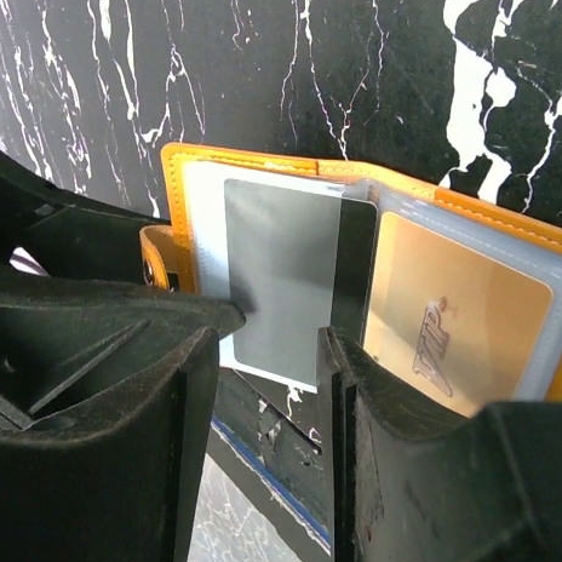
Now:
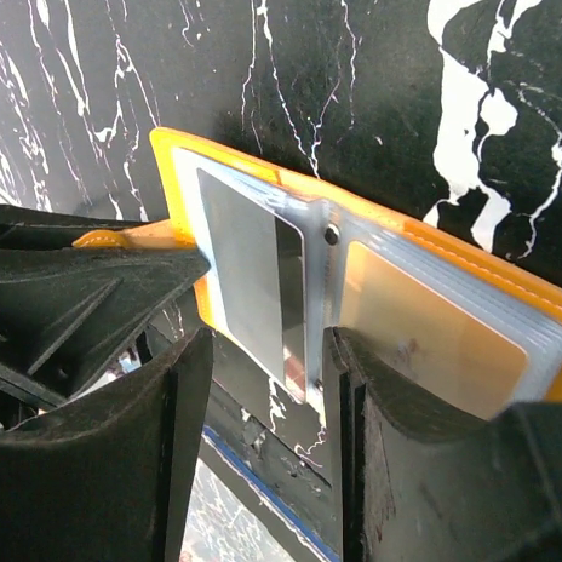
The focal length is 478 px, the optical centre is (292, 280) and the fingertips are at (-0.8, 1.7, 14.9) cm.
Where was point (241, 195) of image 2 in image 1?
[281, 188]
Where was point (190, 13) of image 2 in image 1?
[241, 21]
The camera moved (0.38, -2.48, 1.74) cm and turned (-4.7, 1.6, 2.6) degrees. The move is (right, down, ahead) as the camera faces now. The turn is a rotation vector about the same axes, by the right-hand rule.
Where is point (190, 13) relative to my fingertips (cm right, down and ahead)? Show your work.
Match in image 1: (241, 21)
Lens distortion: small
Without the rotation = (241, 21) rotated by (4.7, -1.6, -2.6) degrees = (211, -30)
Parallax in y = -30 − 13 = -43 px
Pixels from centre = -30 − 280 = -310 px
Depth = (focal length × move down − pixels from centre × move ahead) / parallax = (478 × (-2.48) − (-310) × 1.74) / (-43) = (-1185.44 − (-539.4)) / (-43) = -646.04 / (-43) = 15.0 cm
Right of the camera = (x − centre x) × depth / focal length = (190 − 292) × 15.0 / 478 = -3.2 cm
Down from the camera = (y − centre y) × depth / focal length = (13 − 280) × 15.0 / 478 = -8.4 cm
Offset = (right, down, depth) − fingertips = (-3.2, -8.4, 15.0) − (-0.8, 1.7, 14.9) = (-2.4, -10.1, 0.1) cm
Between the fingers? no
